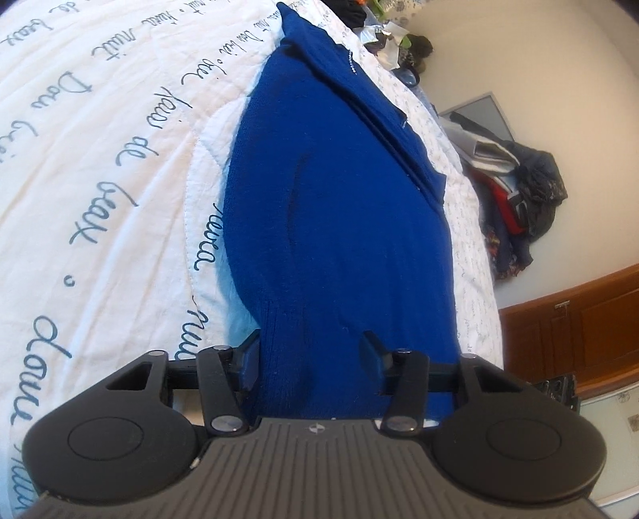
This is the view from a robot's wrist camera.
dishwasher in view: N
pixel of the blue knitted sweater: (340, 208)
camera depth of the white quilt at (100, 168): 11.6 cm
